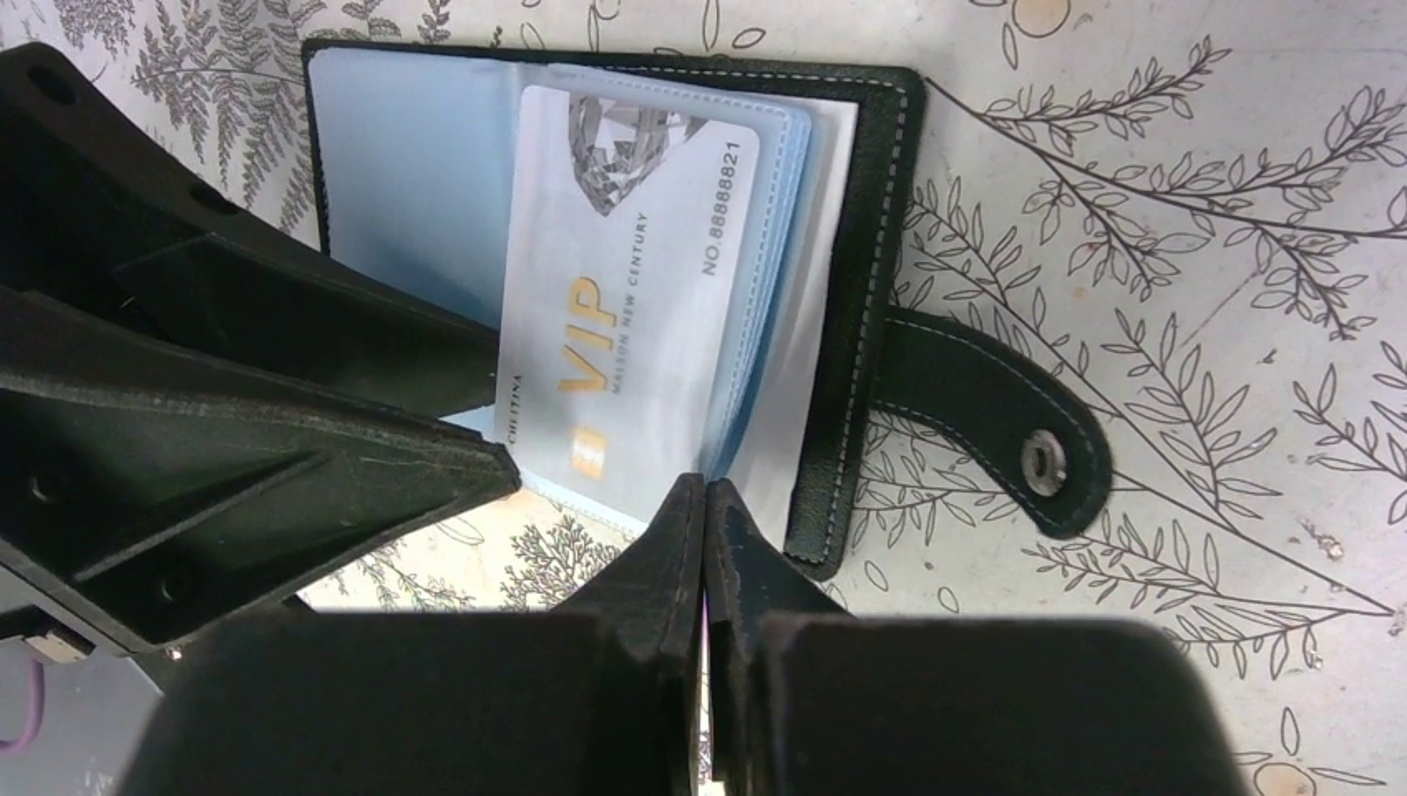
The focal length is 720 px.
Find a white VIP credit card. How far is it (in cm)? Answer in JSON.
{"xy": [632, 174], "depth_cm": 13.9}
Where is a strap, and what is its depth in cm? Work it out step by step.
Location: (954, 382)
Edges: (885, 335), (1105, 497)
Span in the image = sqrt((1105 - 885)^2 + (497 - 335)^2) = 273 px
Real span ≈ 4.9 cm
Depth = focal length * real span / span in the image = 720 * 4.9 / 273 = 12.9 cm
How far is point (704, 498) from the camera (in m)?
0.13
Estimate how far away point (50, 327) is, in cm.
11.7
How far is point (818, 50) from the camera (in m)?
0.13
